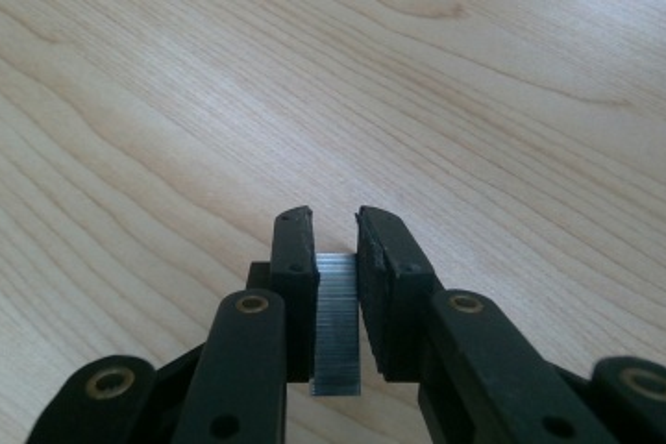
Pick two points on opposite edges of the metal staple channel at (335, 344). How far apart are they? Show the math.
True size ≈ 2.9 cm
Endpoints: (335, 254), (335, 394)
Apparent size = 394 - 254 = 140 px
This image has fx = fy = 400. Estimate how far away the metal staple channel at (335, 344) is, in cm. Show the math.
Distance = focal length × true size / apparent size = 400 × 2.9 / 140 = 8.3 cm
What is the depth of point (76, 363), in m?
0.131
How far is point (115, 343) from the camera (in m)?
0.131
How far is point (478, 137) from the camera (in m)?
0.138
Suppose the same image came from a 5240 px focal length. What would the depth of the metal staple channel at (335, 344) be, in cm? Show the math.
Distance = focal length × true size / apparent size = 5240 × 2.9 / 140 = 108.5 cm
